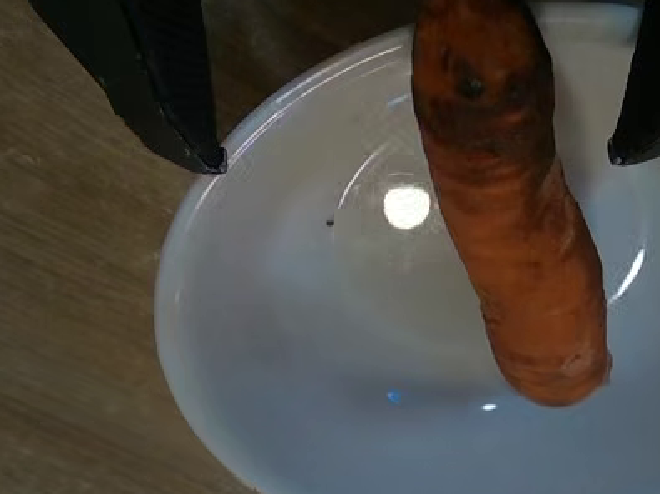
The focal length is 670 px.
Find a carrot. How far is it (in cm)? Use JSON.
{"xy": [512, 219], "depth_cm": 11.9}
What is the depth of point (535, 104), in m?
0.099
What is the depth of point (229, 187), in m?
0.129
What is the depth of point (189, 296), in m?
0.142
